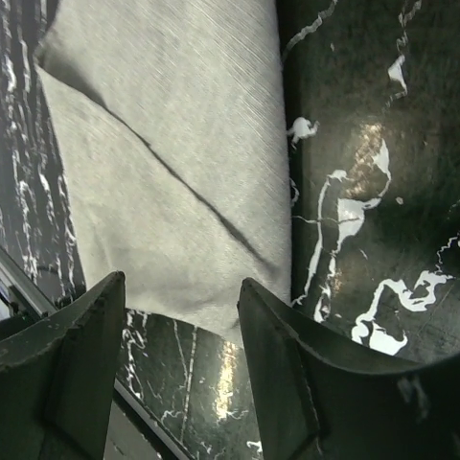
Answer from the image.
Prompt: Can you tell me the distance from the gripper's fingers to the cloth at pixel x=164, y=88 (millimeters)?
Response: 152 mm

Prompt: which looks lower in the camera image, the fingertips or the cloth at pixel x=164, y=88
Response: the fingertips

